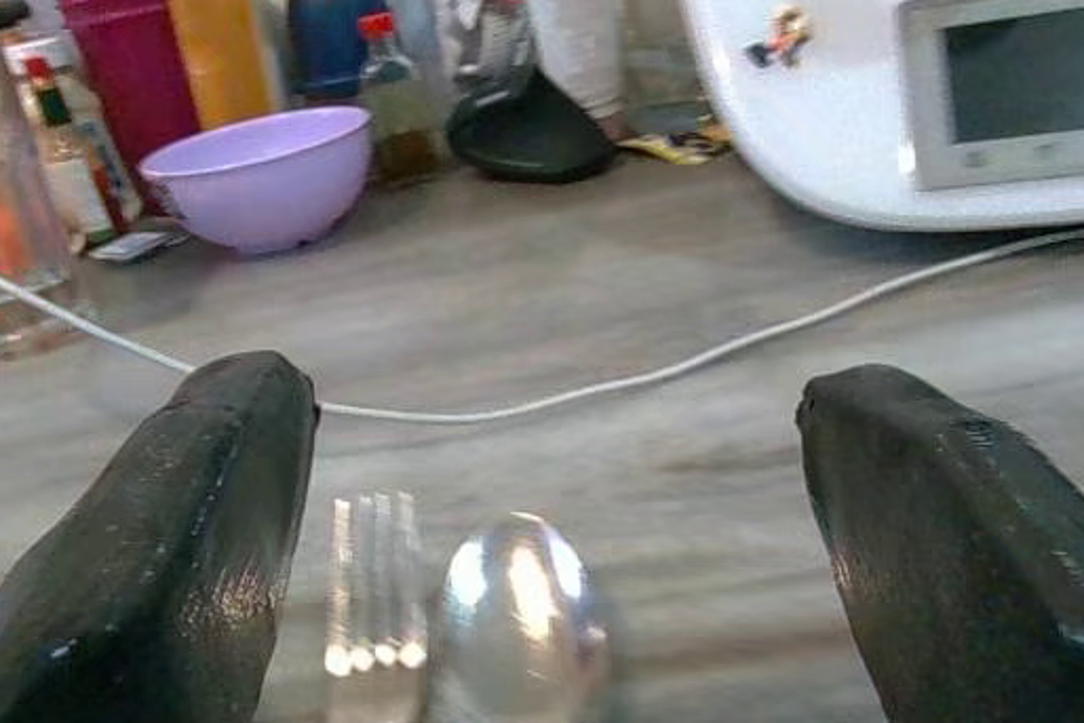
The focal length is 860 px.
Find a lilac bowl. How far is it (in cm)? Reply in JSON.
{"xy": [266, 184], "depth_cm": 48.6}
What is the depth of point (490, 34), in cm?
58.3
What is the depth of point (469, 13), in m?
0.581
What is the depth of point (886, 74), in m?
0.350
